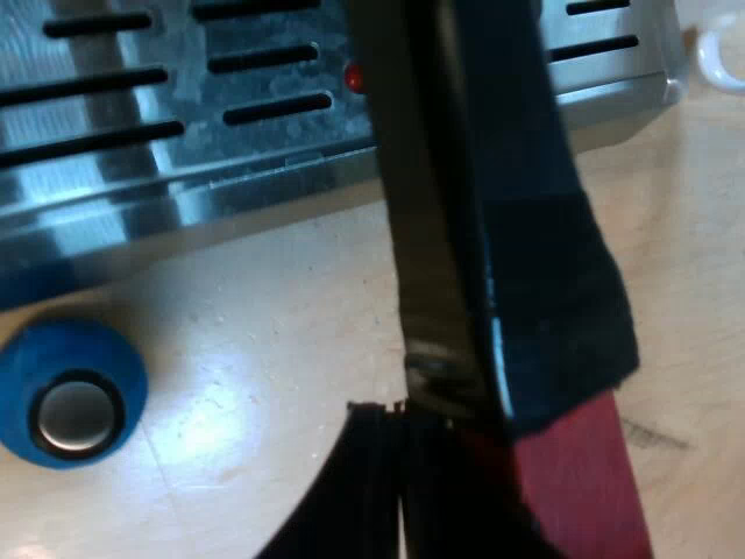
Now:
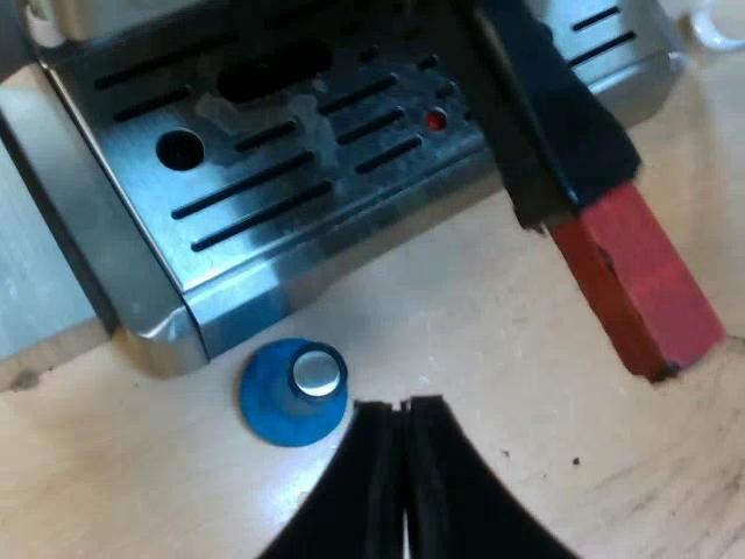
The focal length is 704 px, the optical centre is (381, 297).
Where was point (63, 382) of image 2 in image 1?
out of view
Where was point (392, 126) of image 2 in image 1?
[296, 67]
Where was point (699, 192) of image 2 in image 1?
[638, 244]
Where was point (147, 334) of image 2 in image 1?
out of view
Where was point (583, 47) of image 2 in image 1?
[572, 39]
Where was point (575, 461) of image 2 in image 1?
hidden
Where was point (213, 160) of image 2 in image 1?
out of view
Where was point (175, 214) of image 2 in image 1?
out of view
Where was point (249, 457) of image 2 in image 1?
out of view
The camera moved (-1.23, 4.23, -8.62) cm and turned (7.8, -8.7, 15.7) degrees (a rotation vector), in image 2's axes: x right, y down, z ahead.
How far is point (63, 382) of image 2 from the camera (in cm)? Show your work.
Match in image 1: out of view, so can't triangulate
Estimated depth ≈ 31.3 cm
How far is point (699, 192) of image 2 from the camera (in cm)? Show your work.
Match in image 1: (638, 244)
Lens distortion: small
Corrected for the turn = (638, 244) rotated by (-7.8, 8.7, -15.7) degrees = (751, 252)
Disparity in y = 252 − 192 = 60 px
Pixels from centre = 252 − 297 = -45 px
Depth = (focal length × move down − pixels from centre × move ahead) ÷ disparity = (704 × 4.23 − (-45) × (-8.62)) ÷ 60 = (2977.92 − 387.9) ÷ 60 = 2590.02 ÷ 60 = 43.2 cm
